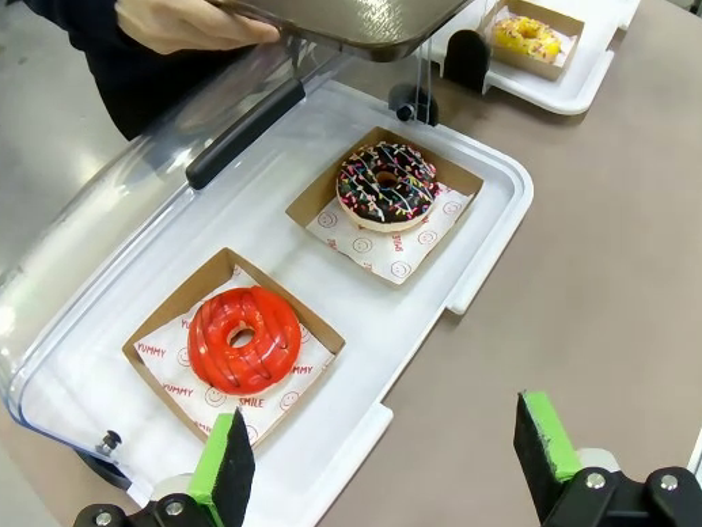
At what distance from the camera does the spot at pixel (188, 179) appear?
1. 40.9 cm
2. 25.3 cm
2
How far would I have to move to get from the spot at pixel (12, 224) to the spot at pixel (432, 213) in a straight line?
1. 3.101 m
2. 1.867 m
2
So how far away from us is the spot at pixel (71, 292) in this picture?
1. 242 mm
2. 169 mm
1
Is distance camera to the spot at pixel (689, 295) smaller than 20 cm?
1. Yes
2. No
2
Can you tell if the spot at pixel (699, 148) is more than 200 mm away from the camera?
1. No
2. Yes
2
